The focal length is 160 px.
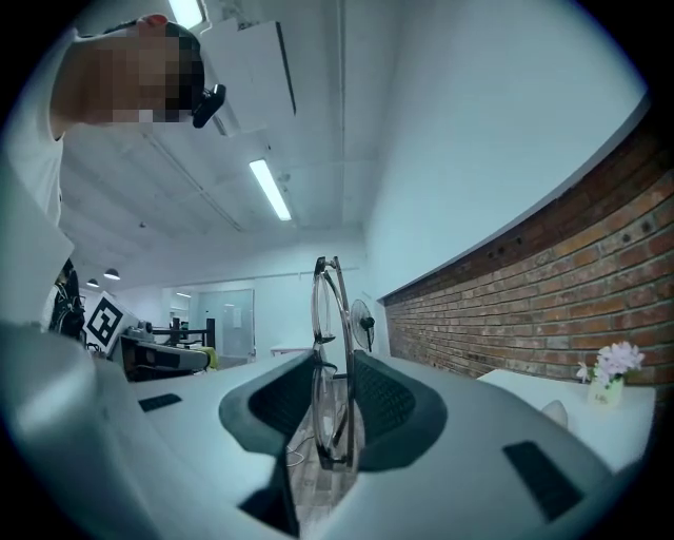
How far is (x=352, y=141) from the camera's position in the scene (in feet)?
5.237

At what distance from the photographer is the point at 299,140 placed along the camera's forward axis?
1.578 m

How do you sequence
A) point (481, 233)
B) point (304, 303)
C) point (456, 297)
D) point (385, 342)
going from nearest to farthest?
point (481, 233), point (456, 297), point (385, 342), point (304, 303)

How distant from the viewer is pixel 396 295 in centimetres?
216.0

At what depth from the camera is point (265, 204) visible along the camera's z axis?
8.587 ft

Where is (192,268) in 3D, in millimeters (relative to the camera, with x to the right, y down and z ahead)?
(-3615, -89, 3170)

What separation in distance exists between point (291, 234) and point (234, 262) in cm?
142.6

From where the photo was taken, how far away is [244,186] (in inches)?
84.97

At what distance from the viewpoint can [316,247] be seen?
321.6 centimetres

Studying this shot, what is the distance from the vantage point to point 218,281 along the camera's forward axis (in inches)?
121.01

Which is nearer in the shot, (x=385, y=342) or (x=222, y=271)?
(x=385, y=342)

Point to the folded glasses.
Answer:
(329, 317)

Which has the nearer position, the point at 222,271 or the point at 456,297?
the point at 456,297

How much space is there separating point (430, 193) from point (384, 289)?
1507 mm

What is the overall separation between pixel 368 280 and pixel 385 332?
40.40 inches

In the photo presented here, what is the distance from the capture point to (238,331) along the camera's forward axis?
286.4 cm

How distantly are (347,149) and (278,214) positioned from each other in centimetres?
141.5

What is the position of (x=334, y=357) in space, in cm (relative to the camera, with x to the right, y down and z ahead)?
(-3.7, 147.5, 256.1)
